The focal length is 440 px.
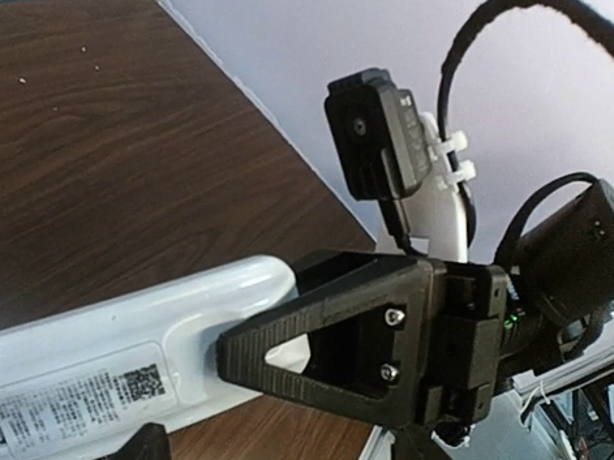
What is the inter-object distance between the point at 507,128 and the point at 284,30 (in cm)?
36.8

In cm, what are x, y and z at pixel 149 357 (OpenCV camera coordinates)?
(-4.6, 3.8, 12.1)

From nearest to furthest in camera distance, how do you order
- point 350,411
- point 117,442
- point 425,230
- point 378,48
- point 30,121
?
point 117,442, point 350,411, point 425,230, point 30,121, point 378,48

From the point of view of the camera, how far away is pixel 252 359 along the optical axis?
0.435 ft

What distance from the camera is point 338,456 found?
1.305ft

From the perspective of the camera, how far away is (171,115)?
1.689 feet

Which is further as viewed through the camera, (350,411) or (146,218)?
(146,218)

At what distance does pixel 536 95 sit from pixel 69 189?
574 mm

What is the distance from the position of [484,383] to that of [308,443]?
0.281 metres

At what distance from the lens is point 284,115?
2.290 feet

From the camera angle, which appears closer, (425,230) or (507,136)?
(425,230)

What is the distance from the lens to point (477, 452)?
53.6cm

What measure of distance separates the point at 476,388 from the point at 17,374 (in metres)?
0.156

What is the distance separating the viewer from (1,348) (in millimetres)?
101

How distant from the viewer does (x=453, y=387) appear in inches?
6.09

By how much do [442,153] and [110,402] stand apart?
0.153m

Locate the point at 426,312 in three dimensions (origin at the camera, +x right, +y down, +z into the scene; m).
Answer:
(0.044, 0.030, 0.155)

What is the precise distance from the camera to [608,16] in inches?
17.25

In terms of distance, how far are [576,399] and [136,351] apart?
1.149 metres

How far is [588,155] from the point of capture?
0.519 m

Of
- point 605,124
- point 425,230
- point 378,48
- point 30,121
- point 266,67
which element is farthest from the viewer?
point 266,67

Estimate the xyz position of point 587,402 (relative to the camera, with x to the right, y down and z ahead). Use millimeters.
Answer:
(771, 468, 975)
